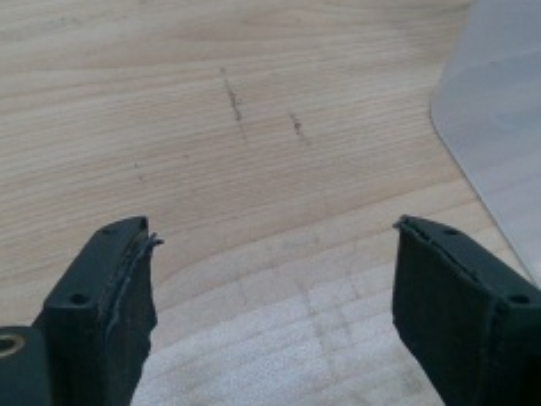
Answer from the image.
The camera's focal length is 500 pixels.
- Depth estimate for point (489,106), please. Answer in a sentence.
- It's roughly 7 inches from the lens.
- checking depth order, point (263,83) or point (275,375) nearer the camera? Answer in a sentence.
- Point (275,375) is closest.
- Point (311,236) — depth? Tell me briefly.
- About 7 inches from the camera.
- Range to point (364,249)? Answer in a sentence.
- It's 7 inches away.
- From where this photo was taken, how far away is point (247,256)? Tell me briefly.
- Looks like 7 inches.
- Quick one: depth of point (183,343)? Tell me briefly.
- Estimated at 6 inches.
